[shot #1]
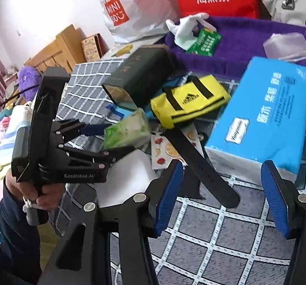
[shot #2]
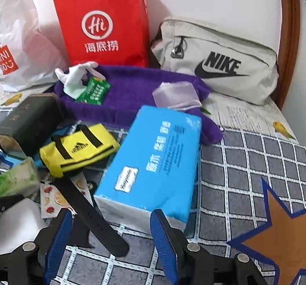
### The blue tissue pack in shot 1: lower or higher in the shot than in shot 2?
Higher.

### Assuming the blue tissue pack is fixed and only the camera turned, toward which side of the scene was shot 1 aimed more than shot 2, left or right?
Left.

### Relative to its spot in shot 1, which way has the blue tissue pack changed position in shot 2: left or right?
Left.

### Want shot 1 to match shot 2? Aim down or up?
Up.

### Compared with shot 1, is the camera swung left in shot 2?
No.

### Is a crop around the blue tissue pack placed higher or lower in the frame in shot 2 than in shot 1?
Lower.

